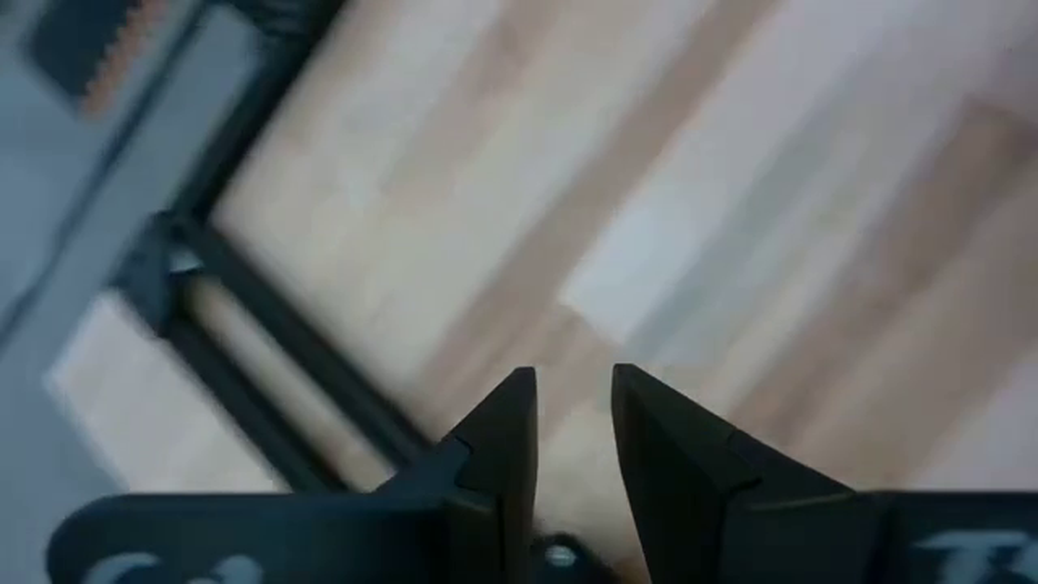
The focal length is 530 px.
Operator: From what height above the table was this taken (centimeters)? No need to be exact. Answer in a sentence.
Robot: The camera is at 27 centimetres.
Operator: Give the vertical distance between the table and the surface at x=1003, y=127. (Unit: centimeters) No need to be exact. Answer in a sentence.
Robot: It's 0 centimetres up.
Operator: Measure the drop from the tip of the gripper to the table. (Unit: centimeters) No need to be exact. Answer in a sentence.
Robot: The drop is 16 centimetres.
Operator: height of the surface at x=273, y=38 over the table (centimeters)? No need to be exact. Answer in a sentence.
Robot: Its height is 2 centimetres.
